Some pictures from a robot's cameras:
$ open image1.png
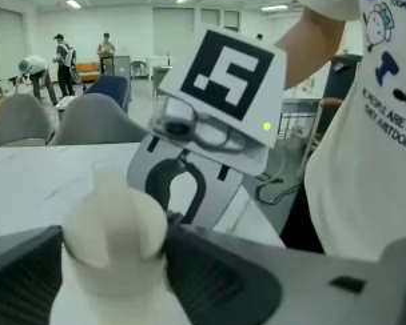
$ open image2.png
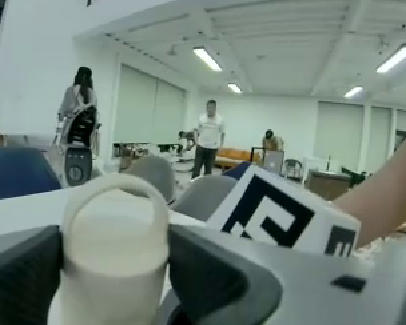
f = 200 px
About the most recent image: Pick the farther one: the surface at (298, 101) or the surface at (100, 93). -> The surface at (298, 101).
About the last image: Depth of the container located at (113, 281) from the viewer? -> 9.1cm, roughly.
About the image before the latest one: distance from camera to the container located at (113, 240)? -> Roughly 7.4cm.
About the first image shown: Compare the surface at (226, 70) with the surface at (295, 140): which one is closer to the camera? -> The surface at (226, 70) is closer to the camera.
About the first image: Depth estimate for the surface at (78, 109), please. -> About 79.5cm.
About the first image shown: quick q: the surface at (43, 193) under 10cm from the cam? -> No
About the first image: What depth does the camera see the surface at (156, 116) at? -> About 17.2cm from the camera.
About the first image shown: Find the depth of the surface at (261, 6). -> Its depth is about 499.3cm.
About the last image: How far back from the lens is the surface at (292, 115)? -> It's 563.4cm away.
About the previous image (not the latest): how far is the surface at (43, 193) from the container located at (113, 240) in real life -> About 34.5cm apart.
